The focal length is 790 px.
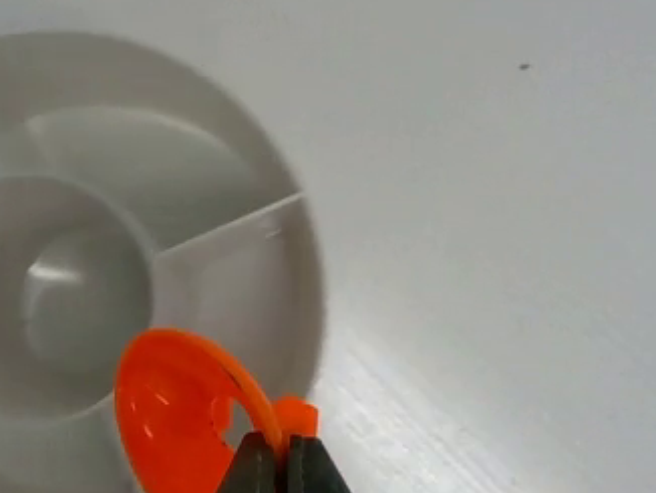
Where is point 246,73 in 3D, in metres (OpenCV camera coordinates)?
(-0.032, -0.066, 0.315)

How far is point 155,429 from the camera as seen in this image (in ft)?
0.523

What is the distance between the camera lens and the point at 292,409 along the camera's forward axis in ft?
0.493

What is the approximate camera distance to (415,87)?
32.0cm

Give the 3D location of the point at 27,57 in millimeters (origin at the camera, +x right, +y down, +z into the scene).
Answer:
(-87, -54, 231)

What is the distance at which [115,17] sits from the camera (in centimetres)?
31.2

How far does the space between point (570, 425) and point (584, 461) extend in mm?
16

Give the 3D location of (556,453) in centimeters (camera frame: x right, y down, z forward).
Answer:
(9.1, 8.3, 31.3)

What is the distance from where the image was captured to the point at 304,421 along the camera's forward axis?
150 mm

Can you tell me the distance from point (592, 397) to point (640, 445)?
28 mm

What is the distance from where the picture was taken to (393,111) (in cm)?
31.9

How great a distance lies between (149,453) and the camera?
15.9cm

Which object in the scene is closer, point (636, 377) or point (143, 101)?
point (143, 101)

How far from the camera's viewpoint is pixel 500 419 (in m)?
0.312

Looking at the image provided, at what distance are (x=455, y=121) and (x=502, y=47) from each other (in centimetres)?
3.5

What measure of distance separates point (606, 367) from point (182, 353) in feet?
0.710

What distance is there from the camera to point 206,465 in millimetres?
156

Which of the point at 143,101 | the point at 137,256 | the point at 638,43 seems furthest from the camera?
the point at 638,43

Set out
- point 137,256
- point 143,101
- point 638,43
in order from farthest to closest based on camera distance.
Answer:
point 638,43
point 137,256
point 143,101

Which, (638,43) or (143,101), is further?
(638,43)

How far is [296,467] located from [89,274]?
0.204 metres

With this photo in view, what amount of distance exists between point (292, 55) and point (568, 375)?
16.7 cm
